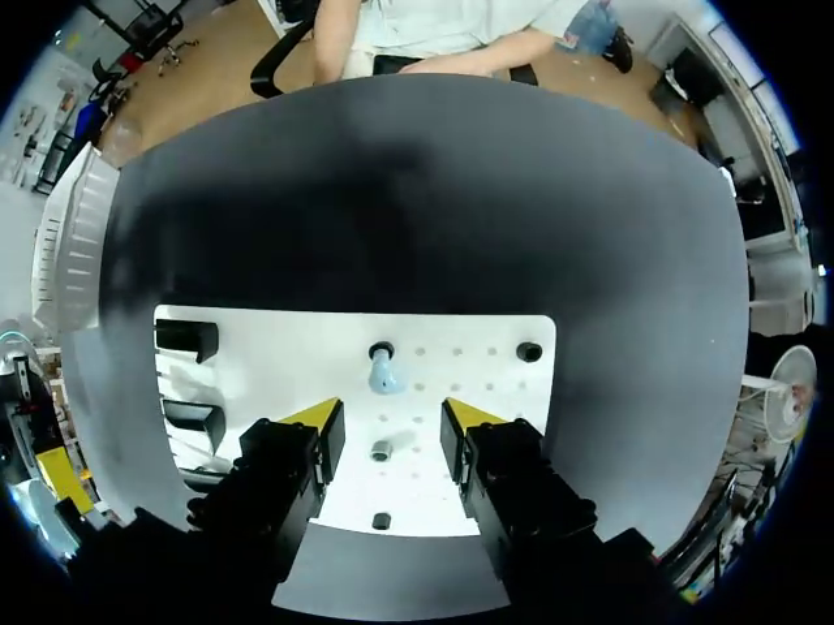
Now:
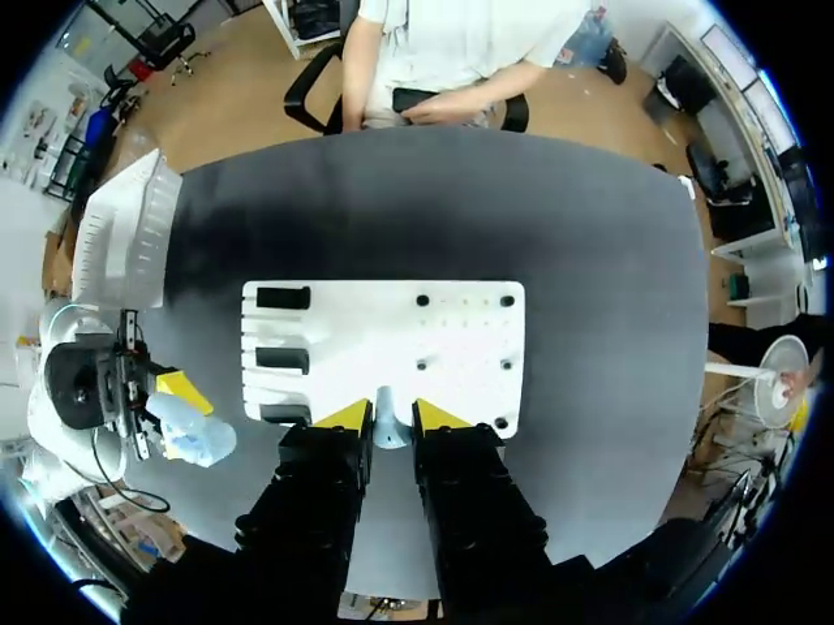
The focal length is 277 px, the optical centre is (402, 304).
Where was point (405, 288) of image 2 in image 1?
[361, 321]
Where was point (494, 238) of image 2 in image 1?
[510, 237]
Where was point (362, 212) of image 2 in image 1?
[301, 198]
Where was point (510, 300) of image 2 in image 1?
[532, 348]
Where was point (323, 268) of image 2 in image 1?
[246, 286]
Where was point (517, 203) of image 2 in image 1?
[544, 183]
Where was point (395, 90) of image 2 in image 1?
[377, 57]
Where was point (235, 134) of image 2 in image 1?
hidden
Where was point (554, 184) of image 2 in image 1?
[592, 159]
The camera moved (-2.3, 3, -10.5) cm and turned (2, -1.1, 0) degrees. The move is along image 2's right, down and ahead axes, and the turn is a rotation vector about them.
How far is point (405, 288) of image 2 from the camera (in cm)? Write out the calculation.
Match in image 1: (361, 321)
Lens distortion: small
Corrected for the turn = (361, 321) rotated by (-2, 1.1, 0) degrees = (366, 331)
Parallax in y = 331 - 288 = 43 px
Pixels from centre = 331 - 304 = 27 px
Depth = (focal length * move down - pixels from centre * move ahead) / parallax = (277 * 3 - 27 * (-10.5)) / 43 = (831 - (-283.5)) / 43 = 1114.5 / 43 = 25.9 cm
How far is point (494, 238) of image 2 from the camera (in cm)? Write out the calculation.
Match in image 1: (510, 237)
Lens distortion: too large to triangulate
Estimated depth ~ 26.3 cm
